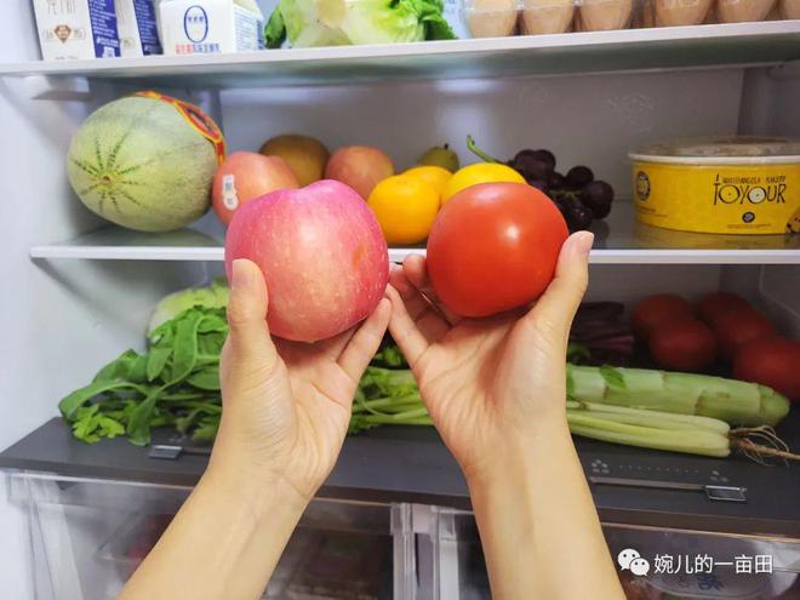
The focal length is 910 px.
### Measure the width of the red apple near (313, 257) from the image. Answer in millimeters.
82mm

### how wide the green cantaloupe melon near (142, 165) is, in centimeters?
12.8cm

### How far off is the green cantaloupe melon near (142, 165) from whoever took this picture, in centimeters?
77.4cm

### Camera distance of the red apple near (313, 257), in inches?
22.3in

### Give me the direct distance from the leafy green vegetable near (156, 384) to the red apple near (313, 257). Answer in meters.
0.324m

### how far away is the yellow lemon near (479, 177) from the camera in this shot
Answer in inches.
29.6in

